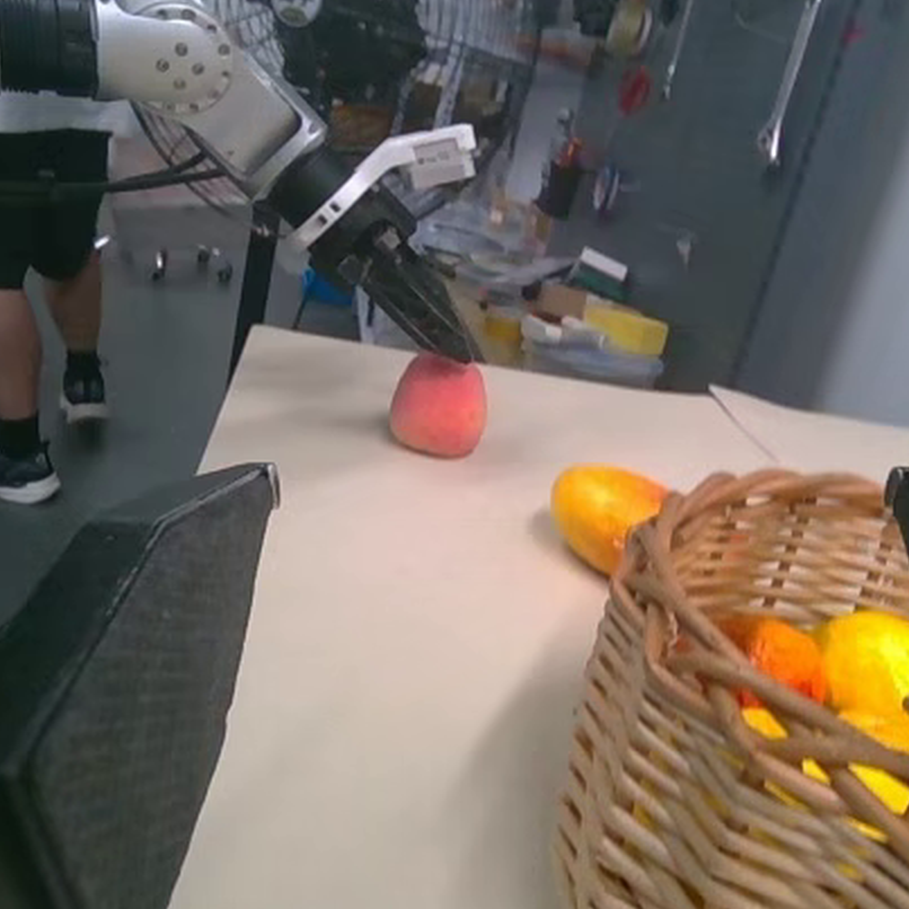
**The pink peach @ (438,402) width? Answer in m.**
0.054m.

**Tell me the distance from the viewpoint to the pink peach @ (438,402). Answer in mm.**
513mm.

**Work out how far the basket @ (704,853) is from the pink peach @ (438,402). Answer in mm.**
360mm.

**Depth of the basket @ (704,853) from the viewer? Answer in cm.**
17.7cm.

